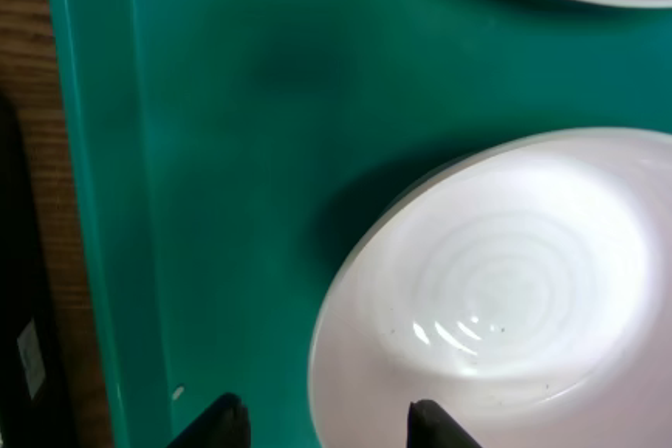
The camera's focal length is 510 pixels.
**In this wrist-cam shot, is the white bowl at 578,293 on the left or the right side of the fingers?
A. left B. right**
B

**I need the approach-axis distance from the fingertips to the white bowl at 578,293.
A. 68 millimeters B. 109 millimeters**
A

